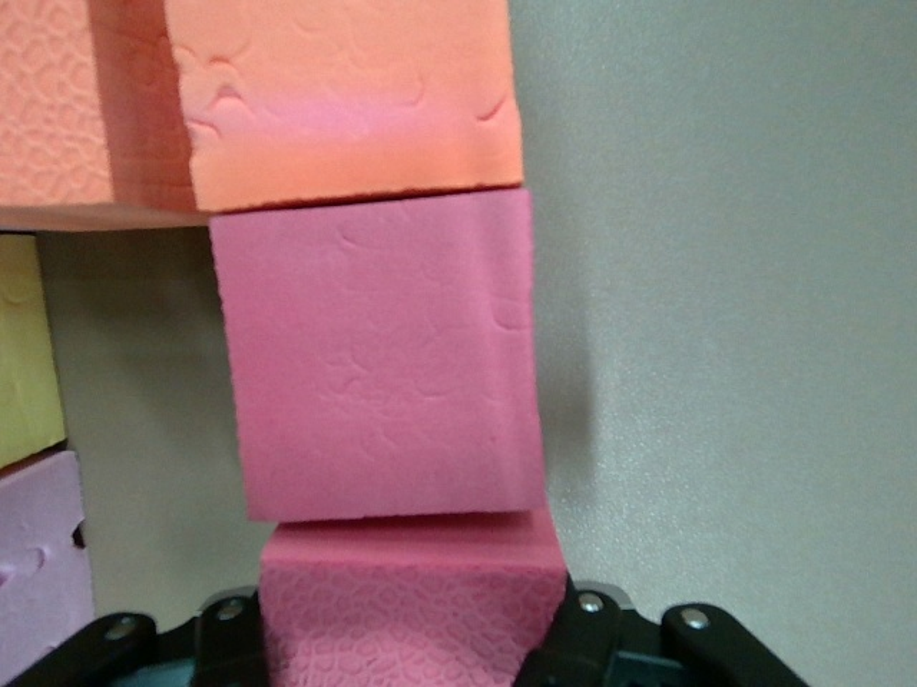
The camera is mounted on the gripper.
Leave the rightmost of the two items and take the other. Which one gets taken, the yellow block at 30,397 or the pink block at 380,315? the yellow block
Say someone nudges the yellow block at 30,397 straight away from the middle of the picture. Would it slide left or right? left
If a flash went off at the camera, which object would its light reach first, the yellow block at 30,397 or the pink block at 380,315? the pink block
